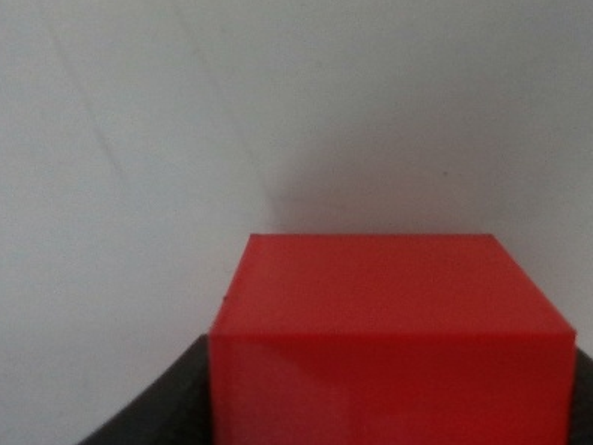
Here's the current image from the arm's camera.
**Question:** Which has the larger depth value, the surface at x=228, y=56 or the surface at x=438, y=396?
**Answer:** the surface at x=228, y=56

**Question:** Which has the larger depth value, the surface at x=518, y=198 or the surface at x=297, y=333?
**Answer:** the surface at x=518, y=198

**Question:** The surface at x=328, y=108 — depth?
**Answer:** 13.7 cm

